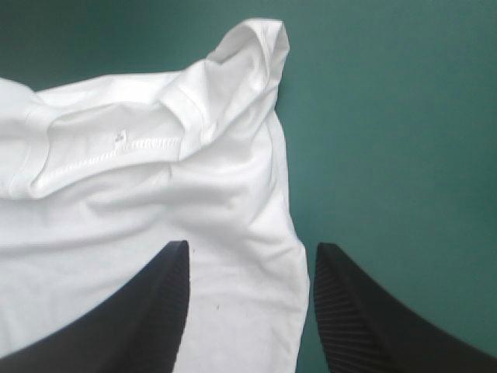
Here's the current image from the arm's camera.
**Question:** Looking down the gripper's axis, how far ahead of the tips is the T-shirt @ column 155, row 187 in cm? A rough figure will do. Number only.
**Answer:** 20

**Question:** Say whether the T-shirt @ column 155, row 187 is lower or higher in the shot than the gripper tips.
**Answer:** higher

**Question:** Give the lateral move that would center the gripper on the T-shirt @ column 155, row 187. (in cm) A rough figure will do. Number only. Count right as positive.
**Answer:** -8

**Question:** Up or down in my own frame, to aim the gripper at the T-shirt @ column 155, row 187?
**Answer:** down

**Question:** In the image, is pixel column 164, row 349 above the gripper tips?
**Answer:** no

